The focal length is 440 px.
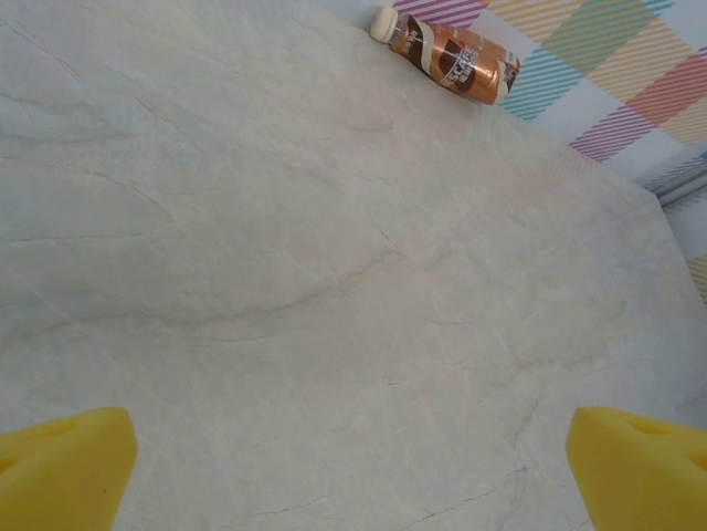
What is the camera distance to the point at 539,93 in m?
0.56

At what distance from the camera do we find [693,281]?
655 millimetres

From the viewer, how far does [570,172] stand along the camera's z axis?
586 mm

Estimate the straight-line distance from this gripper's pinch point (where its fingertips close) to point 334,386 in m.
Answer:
0.17

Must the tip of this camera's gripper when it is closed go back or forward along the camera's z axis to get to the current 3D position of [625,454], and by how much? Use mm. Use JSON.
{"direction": "back", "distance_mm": 17}

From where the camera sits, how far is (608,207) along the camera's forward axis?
60.3 cm

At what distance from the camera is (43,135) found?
0.23 metres

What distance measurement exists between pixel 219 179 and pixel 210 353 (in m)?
0.12

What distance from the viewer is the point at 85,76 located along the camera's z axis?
262mm

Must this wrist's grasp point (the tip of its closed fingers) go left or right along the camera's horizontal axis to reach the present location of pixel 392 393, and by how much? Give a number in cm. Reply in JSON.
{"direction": "right", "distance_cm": 2.9}

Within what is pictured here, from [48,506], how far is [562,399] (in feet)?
1.28

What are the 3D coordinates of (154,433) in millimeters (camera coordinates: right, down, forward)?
(-91, 78, 203)

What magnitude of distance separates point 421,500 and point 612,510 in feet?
0.67

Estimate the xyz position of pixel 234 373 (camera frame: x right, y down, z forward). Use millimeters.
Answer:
(-61, 58, 235)

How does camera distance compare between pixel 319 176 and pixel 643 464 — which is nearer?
pixel 643 464

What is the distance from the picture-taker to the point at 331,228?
1.036 ft

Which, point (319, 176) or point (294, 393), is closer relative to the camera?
point (294, 393)

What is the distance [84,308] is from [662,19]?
0.62m

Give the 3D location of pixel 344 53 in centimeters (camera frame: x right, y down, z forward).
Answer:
(-0.3, -20.7, 41.9)

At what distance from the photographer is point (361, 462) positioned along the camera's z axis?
25.1 centimetres

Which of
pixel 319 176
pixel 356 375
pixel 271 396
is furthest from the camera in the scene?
pixel 319 176

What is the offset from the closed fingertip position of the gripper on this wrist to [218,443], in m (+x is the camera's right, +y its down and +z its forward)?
(-0.065, 0.053, 0.123)

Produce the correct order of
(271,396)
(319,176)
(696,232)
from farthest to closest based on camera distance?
(696,232) > (319,176) > (271,396)

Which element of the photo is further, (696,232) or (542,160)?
(696,232)

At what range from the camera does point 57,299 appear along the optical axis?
0.672 ft

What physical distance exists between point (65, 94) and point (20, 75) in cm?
2.2

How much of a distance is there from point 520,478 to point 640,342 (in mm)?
282
